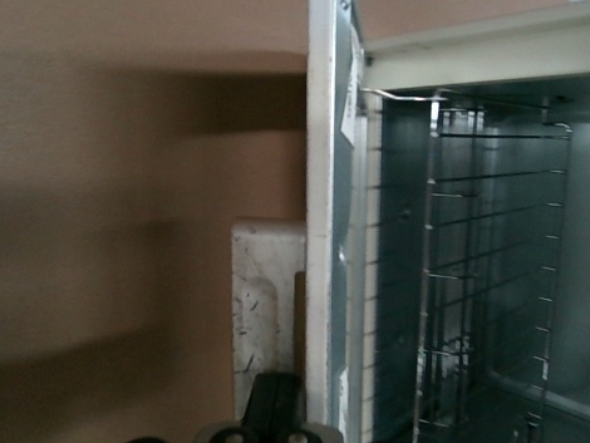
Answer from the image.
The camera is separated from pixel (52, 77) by 211 mm.
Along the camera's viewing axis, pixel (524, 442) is 389 mm out.
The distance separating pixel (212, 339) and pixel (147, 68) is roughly 151 mm.
